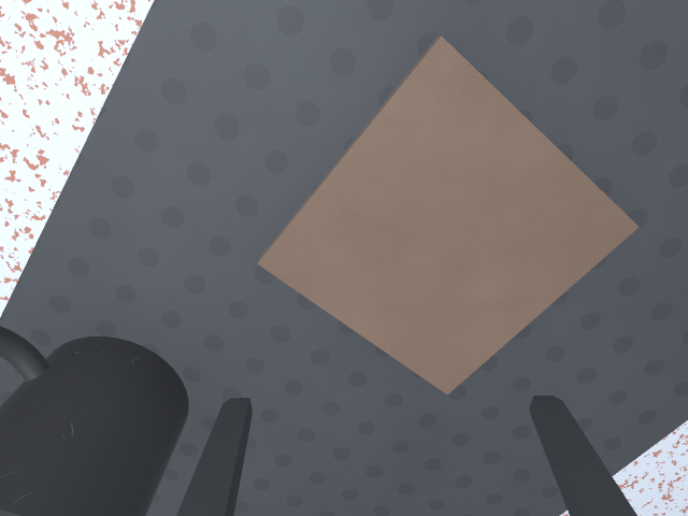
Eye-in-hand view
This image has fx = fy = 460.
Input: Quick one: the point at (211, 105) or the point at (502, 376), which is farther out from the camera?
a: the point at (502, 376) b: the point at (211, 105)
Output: a: the point at (502, 376)
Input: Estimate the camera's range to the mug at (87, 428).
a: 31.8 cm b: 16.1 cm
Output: b: 16.1 cm
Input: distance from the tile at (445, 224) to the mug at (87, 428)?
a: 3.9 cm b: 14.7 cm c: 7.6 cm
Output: b: 14.7 cm
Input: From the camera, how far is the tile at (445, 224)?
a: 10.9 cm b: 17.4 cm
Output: b: 17.4 cm
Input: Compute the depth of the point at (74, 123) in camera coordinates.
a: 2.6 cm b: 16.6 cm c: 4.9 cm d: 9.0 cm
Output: b: 16.6 cm
